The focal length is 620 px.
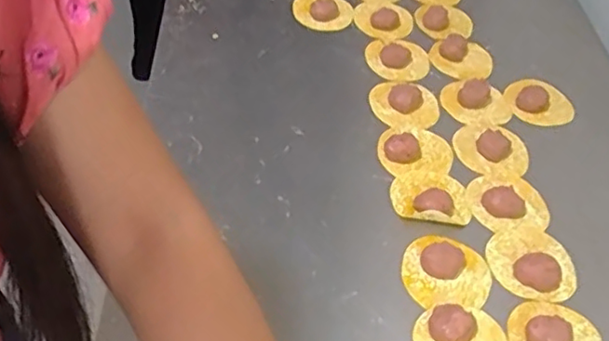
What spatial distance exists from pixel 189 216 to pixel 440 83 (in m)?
0.522

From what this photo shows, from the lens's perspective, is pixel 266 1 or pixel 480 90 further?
pixel 266 1

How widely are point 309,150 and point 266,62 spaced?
0.502 ft

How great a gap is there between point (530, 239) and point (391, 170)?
156 millimetres

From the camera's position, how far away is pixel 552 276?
0.583 meters

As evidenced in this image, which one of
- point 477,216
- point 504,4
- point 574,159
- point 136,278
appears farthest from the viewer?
point 504,4

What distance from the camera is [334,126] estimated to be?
2.304 ft

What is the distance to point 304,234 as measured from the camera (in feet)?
1.978

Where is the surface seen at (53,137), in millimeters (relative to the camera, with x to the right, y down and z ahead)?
(-115, -15, 282)

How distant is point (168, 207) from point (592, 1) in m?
0.897

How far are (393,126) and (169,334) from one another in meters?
0.438

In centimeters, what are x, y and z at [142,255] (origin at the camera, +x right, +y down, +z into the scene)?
(-8.6, 4.5, 32.8)

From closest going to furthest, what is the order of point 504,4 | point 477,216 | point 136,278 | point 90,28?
point 90,28
point 136,278
point 477,216
point 504,4

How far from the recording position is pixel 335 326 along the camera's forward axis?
1.778ft

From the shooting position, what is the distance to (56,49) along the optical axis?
253 millimetres

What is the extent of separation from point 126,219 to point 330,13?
585mm

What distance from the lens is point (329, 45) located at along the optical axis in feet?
2.667

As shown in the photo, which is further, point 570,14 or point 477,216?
point 570,14

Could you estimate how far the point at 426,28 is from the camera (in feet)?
2.809

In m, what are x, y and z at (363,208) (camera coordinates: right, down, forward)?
(0.060, 0.039, 0.632)

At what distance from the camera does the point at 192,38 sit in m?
0.784

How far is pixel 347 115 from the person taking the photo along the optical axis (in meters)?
0.721
